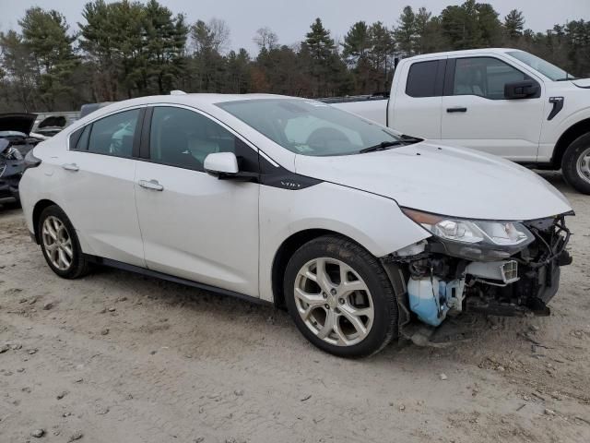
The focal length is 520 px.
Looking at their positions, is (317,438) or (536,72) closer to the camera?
(317,438)

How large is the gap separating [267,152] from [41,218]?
2.66m

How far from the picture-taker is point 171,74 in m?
54.9

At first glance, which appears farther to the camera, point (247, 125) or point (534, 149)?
point (534, 149)

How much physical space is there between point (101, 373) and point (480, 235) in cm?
230

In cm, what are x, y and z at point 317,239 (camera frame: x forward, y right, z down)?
(296, 13, 10)

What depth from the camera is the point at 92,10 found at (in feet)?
182

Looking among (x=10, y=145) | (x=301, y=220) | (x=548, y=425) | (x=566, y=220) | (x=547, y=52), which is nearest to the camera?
(x=548, y=425)

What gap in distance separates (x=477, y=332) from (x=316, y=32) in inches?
2548

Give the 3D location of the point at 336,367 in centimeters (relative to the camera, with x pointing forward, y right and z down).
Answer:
(298, 24, 84)

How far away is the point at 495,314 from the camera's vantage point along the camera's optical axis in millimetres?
2799

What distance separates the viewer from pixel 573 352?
3.02 m

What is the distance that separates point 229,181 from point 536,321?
2.21 meters

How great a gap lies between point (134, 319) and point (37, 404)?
42.4 inches

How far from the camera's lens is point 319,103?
4.37 metres

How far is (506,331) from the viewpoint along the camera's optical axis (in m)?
3.29

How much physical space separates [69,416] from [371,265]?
176 centimetres

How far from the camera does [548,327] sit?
3.32 metres

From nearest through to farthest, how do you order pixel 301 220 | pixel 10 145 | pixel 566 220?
pixel 301 220 → pixel 566 220 → pixel 10 145

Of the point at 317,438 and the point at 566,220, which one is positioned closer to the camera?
the point at 317,438

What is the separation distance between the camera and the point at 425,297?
8.81ft

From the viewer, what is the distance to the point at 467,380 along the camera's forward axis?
280cm

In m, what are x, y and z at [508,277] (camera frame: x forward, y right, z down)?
(2.70, 1.12, 0.29)
